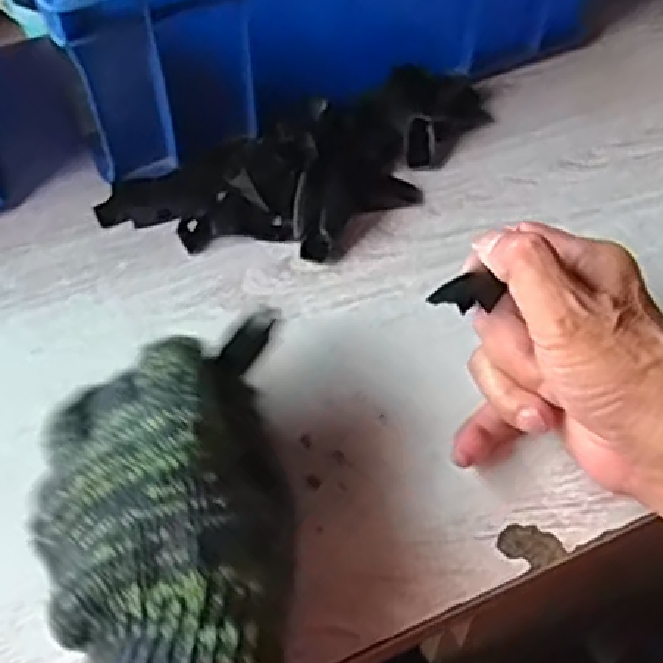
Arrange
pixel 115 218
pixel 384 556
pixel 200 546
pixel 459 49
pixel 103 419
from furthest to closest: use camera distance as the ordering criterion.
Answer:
pixel 459 49 > pixel 115 218 > pixel 384 556 > pixel 103 419 > pixel 200 546

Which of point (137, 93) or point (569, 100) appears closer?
point (137, 93)

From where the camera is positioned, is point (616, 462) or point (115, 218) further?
point (115, 218)

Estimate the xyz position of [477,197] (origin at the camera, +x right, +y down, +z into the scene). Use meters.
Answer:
(0.082, -0.076, 0.485)

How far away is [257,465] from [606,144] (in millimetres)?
311

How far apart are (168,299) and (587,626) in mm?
802

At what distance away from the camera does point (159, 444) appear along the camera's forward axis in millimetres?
302

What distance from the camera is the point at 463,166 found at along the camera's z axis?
497 mm

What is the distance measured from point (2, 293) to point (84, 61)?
0.129 metres

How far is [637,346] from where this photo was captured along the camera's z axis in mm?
322

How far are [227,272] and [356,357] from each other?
88 millimetres

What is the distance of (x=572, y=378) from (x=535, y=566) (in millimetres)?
91

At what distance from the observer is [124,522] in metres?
0.295

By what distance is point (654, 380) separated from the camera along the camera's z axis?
31.9 centimetres

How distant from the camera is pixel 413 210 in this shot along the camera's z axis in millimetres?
479

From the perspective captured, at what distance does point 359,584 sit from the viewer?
35.4 centimetres

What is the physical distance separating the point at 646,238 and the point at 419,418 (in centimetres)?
17.3

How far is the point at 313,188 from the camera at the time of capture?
462 mm

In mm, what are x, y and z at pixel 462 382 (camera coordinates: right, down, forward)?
(62, 25, 407)

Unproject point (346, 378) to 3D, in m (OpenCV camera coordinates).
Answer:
(0.007, 0.023, 0.413)

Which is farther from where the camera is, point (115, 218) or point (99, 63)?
point (115, 218)

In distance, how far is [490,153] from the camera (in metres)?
0.503

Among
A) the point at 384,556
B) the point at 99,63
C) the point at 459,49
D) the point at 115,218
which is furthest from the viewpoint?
the point at 459,49
